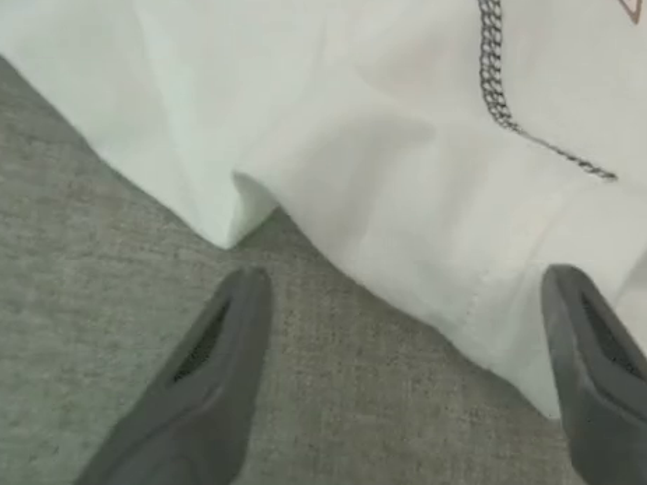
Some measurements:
<question>What's the depth to the point at x=285, y=435?</question>
<answer>Roughly 11.9 cm</answer>
<question>Nearer to camera: the point at x=485, y=305, or the point at x=242, y=3?</question>
<answer>The point at x=485, y=305</answer>
<question>camera to the point at x=249, y=283 distance pls</question>
<answer>Roughly 10.5 cm</answer>
